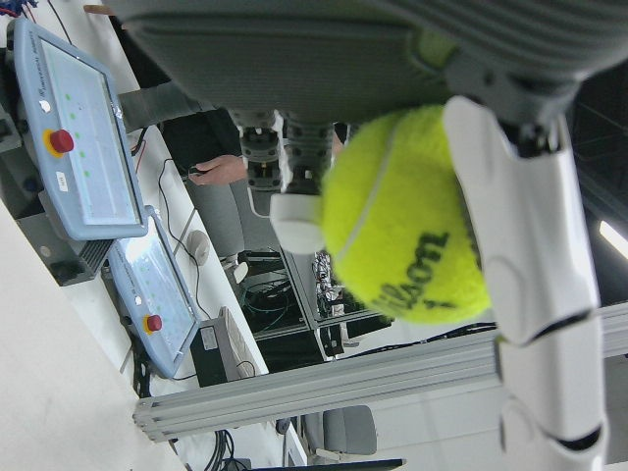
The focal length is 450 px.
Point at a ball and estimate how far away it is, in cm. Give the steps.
Location: (399, 242)
Endpoints: (370, 123), (419, 321)
Apparent span = √((419 − 370)² + (321 − 123)²) = 204 px
Actual span ≈ 4.6 cm
Depth = focal length × actual span ÷ apparent span = 450 × 4.6 ÷ 204 = 10.1 cm
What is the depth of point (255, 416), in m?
0.60
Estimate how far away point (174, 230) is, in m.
1.04
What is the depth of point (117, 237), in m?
0.64
